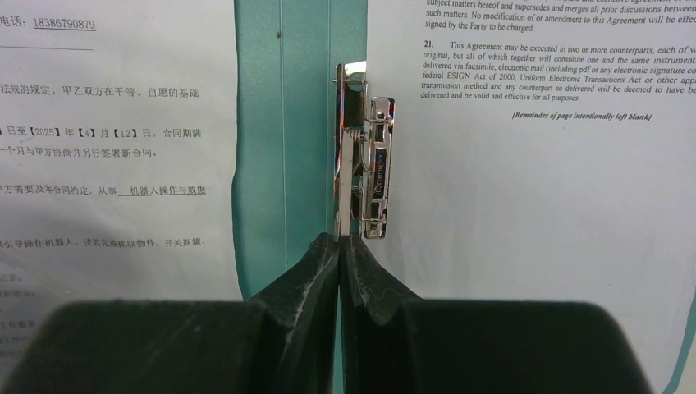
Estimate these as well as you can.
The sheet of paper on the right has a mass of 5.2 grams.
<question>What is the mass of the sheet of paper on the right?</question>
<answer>The sheet of paper on the right has a mass of 5.2 grams.</answer>
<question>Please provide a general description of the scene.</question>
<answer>An open teal folder holds a shiny metal clip near its centre. A page printed in Chinese lies on the left and a page printed in English lies on the right. A black two-fingered gripper extends from the bottom edge towards the clip.</answer>
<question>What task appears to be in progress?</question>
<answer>Handling the metal clip of a document folder</answer>
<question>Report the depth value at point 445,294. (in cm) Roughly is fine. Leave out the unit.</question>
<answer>20</answer>
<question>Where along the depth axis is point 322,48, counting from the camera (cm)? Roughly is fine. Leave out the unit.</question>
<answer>16</answer>
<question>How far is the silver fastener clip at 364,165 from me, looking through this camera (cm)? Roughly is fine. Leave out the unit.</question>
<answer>15</answer>
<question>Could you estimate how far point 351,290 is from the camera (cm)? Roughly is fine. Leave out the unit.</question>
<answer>9</answer>
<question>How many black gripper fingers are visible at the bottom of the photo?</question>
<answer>Two black gripper fingers are visible.</answer>
